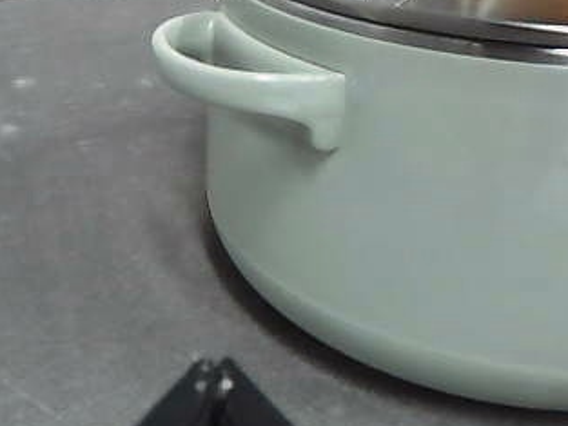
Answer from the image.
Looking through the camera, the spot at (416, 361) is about 273mm away.
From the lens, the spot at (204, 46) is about 287mm away.
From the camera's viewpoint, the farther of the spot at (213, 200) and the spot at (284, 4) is the spot at (213, 200).
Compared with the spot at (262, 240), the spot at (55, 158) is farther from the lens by 156mm.
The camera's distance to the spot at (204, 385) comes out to 118mm.
